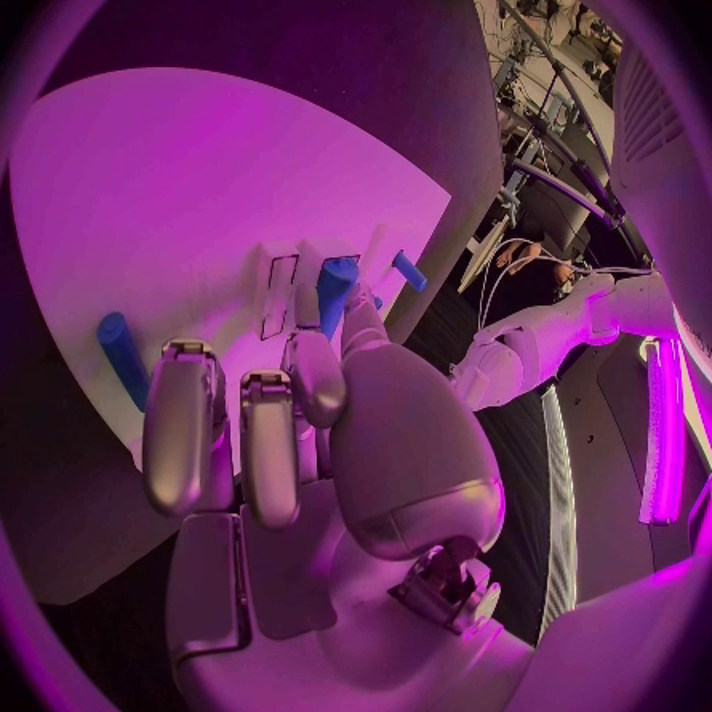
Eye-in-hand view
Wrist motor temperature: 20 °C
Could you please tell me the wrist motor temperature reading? 20 °C
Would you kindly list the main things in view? Robot hand, robot arm, pale tabletop, blue pegs, pale blocks, cables
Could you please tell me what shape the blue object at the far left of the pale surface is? It is shaped like a cylinder.
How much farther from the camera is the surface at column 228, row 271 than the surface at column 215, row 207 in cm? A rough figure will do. 3 cm
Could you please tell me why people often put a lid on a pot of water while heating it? A lid keeps the heat in, so the water boils sooner.
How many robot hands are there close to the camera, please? One robot hand
